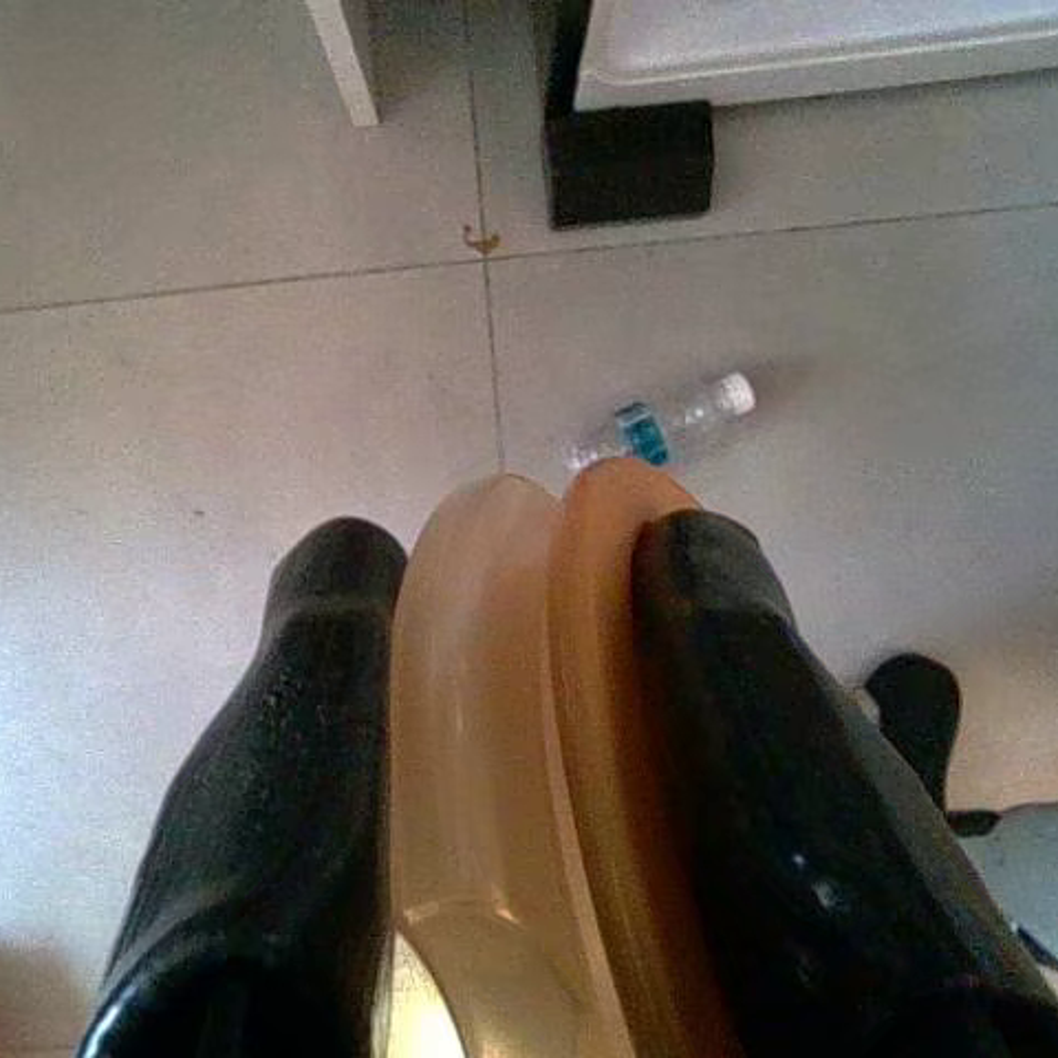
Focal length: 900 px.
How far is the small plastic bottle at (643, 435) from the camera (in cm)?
62.3
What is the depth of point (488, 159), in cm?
63.4
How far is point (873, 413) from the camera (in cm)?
62.3
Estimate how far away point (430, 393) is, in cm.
65.1
